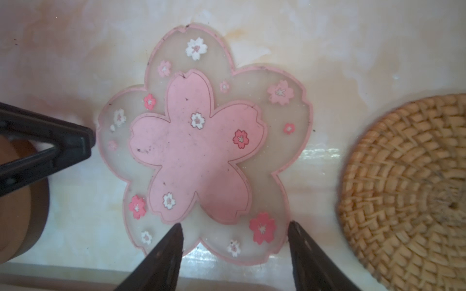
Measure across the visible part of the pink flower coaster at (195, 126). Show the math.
Physical size ≈ 14.4 cm
Opposite edges: (98, 122), (287, 166)
Size in pixels = sqrt((287 - 98)^2 + (166 - 122)^2) = 194 px
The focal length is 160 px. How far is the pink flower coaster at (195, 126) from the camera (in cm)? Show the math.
Depth = focal length * physical size / size in pixels = 160 * 14.4 / 194 = 11.9 cm
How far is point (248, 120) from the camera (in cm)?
10.6
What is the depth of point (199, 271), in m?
0.113
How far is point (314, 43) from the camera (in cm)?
9.9
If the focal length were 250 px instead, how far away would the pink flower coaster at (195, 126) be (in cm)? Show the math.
Depth = focal length * physical size / size in pixels = 250 * 14.4 / 194 = 18.6 cm
